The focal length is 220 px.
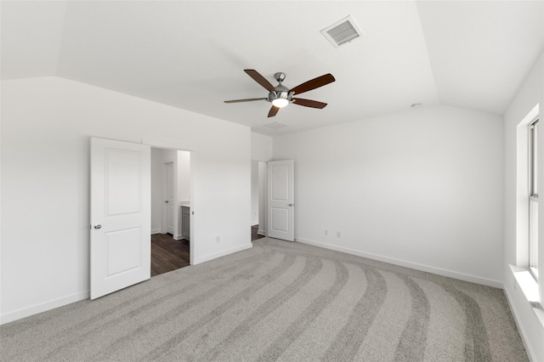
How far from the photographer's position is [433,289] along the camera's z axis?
2986mm

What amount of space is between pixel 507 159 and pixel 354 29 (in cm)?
279

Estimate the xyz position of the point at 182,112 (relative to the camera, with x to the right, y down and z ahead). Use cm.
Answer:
(-155, -118, 375)

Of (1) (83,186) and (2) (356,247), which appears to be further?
(2) (356,247)

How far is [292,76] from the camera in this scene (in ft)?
8.25

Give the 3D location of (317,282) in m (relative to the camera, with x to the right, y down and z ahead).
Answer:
(0.66, 1.48, 3.17)

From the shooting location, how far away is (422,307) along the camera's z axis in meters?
2.55

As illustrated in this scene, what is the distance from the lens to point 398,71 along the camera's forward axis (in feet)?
7.97

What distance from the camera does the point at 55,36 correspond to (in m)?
1.83

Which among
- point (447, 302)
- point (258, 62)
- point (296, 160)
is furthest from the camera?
point (296, 160)

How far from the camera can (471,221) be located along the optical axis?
3264 millimetres

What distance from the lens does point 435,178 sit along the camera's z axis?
3.55 metres

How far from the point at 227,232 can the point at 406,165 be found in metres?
3.60

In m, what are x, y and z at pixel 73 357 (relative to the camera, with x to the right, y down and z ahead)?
(-1.66, 1.48, 1.82)

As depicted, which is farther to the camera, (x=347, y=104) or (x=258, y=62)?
(x=347, y=104)

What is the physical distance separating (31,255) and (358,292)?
3889 mm

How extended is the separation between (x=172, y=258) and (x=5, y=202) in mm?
2442

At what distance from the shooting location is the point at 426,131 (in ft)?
11.9

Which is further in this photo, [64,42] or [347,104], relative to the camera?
[347,104]

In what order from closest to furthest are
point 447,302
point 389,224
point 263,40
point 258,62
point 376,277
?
point 263,40 < point 258,62 < point 447,302 < point 376,277 < point 389,224

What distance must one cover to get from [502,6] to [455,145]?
2.59 m

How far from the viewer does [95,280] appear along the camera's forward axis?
271cm

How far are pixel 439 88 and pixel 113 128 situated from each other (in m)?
4.42
